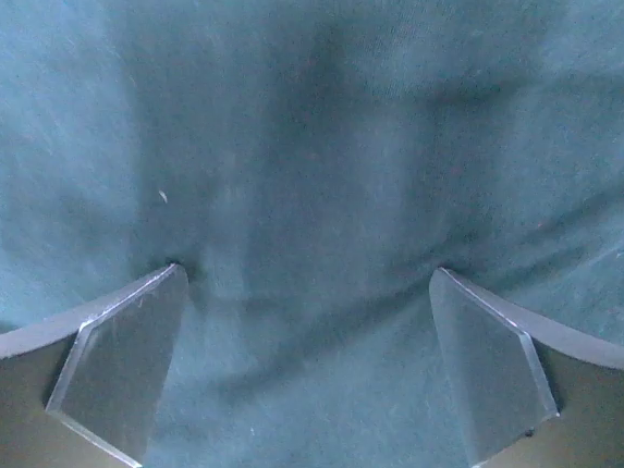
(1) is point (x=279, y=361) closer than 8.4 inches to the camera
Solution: Yes
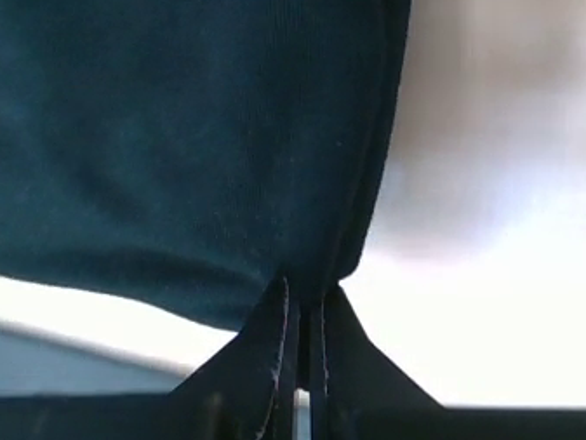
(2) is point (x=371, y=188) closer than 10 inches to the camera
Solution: Yes
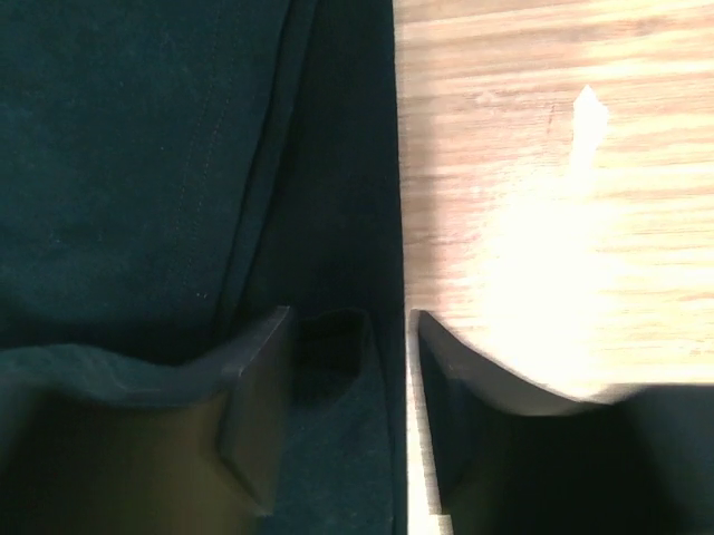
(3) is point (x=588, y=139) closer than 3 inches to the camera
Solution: No
